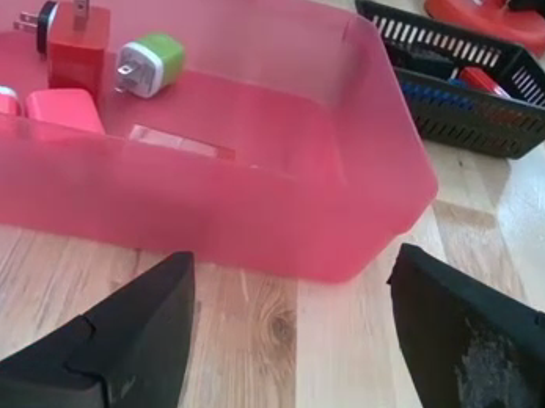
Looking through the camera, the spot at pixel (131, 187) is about 20.2 centimetres away.
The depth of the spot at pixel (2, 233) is 21.9 centimetres.
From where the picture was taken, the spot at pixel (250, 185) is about 19.9 centimetres away.
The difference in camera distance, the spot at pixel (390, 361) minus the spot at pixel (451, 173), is -12.5 centimetres.
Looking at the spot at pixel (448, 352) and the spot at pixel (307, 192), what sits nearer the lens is the spot at pixel (448, 352).
